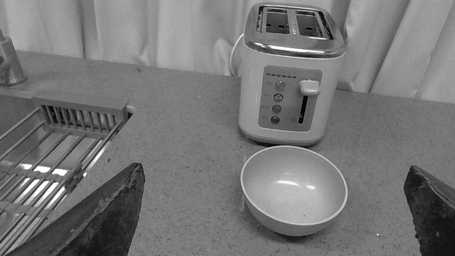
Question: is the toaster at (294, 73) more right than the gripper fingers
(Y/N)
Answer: Y

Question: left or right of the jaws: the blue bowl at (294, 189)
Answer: Right

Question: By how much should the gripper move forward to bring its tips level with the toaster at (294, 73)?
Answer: ~0.343 m

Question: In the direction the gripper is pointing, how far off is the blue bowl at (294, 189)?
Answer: ~0.264 m

